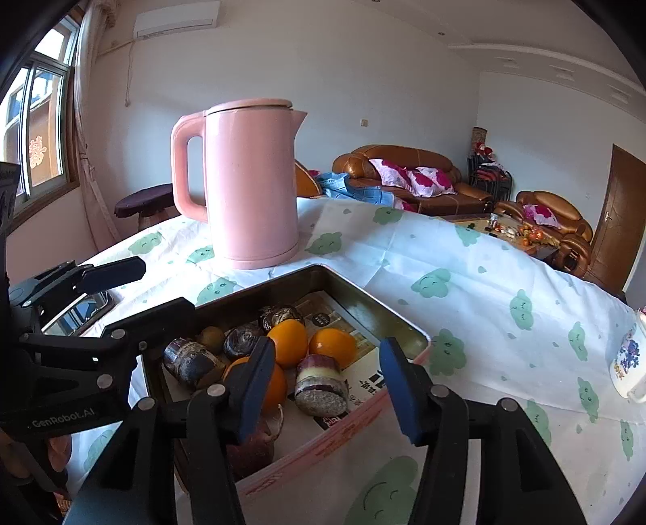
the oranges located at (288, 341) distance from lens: 182 mm
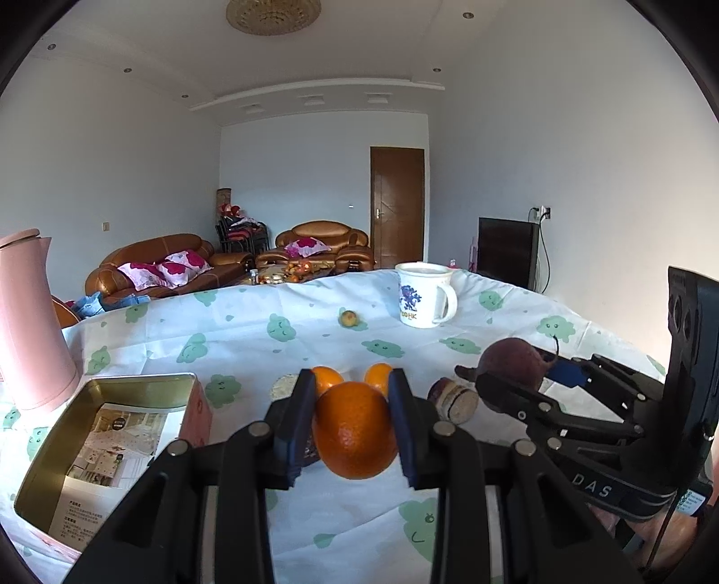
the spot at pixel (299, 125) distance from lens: 3774 mm
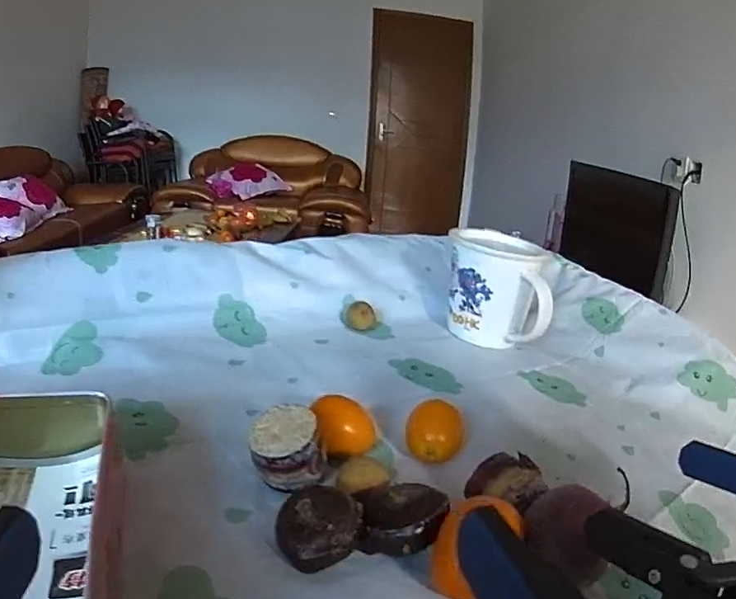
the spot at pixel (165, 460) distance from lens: 251 mm
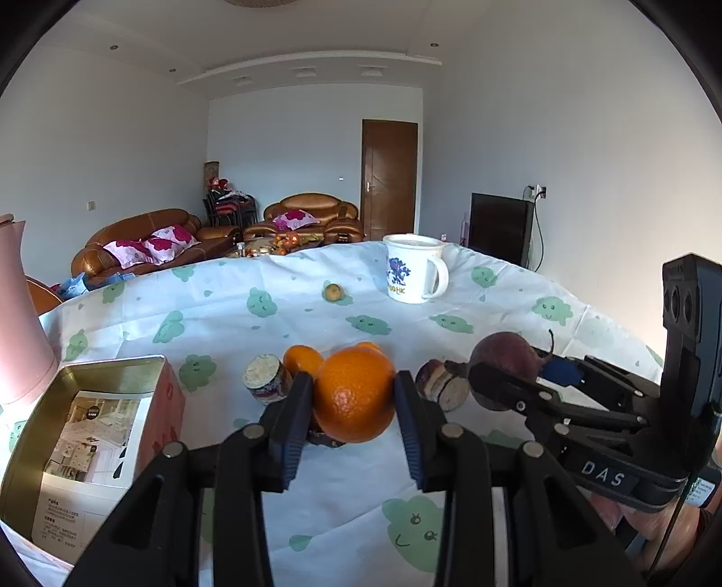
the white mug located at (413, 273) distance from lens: 408 mm
